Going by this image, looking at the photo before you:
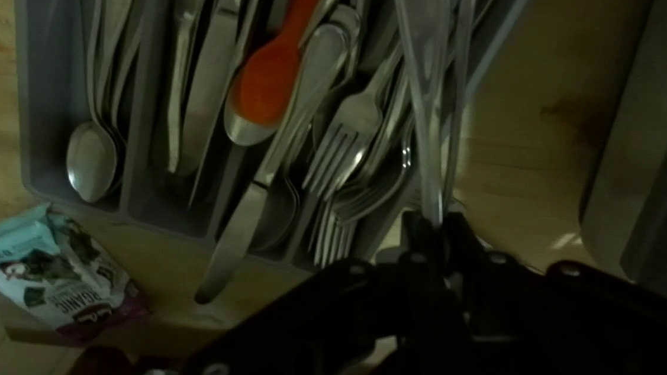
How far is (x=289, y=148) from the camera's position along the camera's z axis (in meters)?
0.309

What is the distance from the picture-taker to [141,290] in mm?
437

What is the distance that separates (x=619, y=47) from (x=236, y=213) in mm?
294

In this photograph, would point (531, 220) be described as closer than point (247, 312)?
Yes

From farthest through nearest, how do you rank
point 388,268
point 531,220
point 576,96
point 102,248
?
point 102,248 → point 531,220 → point 576,96 → point 388,268

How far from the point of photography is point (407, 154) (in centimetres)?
30.4

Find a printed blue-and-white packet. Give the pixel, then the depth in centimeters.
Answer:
(58,268), 37.9 centimeters

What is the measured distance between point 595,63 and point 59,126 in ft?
1.230

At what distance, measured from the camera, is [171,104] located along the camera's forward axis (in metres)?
0.288

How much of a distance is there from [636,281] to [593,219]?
0.063 metres

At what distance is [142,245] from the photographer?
1.323ft

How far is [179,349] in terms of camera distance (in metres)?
0.490

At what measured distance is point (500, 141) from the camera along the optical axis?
0.327 m

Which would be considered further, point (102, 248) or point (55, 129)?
point (102, 248)

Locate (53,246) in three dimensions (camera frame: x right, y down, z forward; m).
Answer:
(-0.229, 0.049, 0.366)

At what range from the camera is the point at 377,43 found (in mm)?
262

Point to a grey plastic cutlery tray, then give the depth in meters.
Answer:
(44, 86), 0.286 meters

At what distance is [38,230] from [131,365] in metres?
0.144

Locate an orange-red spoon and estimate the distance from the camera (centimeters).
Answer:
(266, 83), 27.3 centimeters

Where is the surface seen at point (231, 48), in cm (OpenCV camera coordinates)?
(-6.1, -8.3, 26.5)
